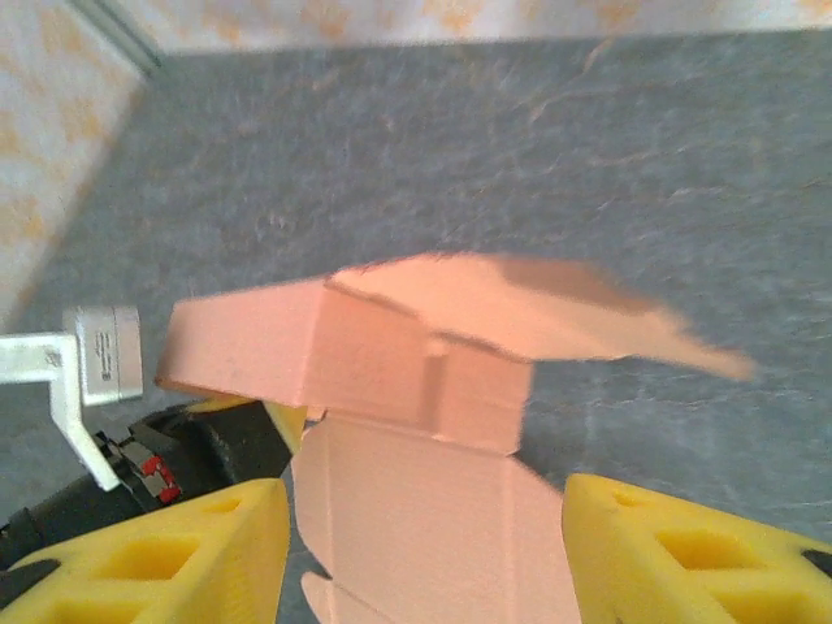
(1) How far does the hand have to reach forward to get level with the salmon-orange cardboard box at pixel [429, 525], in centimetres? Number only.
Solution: 11.3
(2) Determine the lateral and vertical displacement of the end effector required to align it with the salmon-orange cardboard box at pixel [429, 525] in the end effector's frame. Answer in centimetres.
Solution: right by 0.4, down by 13.9
